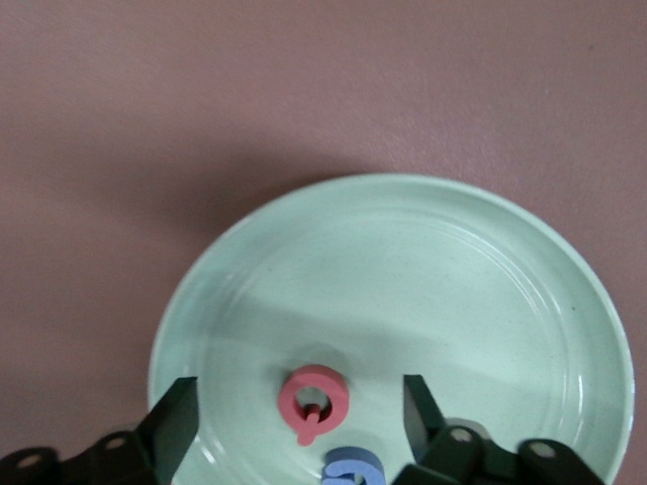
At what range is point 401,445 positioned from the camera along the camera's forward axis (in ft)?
0.61

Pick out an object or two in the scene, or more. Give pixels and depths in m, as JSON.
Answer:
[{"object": "blue letter", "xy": [352, 470], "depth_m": 0.183}]

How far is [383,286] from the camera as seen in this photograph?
0.567 ft

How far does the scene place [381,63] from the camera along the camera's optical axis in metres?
0.16

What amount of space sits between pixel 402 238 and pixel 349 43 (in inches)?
3.27

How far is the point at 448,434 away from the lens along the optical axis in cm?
10.7

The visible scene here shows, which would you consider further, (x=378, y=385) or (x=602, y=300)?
(x=378, y=385)

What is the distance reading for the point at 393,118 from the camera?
0.16 metres

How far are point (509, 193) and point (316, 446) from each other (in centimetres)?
14.7

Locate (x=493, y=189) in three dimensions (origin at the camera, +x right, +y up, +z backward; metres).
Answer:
(0.072, 0.023, -0.167)

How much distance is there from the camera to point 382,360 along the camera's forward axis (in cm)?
17.9

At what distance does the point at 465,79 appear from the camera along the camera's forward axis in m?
0.16

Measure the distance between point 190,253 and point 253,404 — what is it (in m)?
0.08

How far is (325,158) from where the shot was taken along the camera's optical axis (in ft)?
0.55

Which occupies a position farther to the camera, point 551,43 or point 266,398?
point 266,398

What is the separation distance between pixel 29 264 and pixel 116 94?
0.09 metres

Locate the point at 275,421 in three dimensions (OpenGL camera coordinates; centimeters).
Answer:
(-2.4, -8.5, -18.7)
